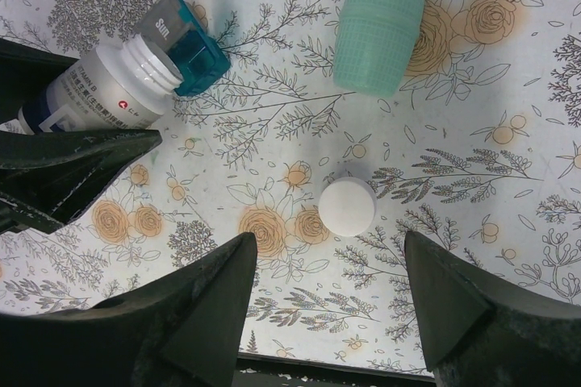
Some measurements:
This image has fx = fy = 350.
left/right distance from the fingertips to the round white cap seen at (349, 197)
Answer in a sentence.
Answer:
My estimate is 1.2 centimeters right.
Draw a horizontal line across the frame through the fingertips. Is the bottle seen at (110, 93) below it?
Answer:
No.
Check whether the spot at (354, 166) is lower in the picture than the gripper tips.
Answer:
No.
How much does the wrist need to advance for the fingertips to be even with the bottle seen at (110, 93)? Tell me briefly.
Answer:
Estimated 8.7 centimeters.
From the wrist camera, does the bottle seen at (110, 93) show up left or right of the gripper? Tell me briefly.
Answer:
My answer: left.
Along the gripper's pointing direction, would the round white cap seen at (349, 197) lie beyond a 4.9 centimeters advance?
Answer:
Yes.
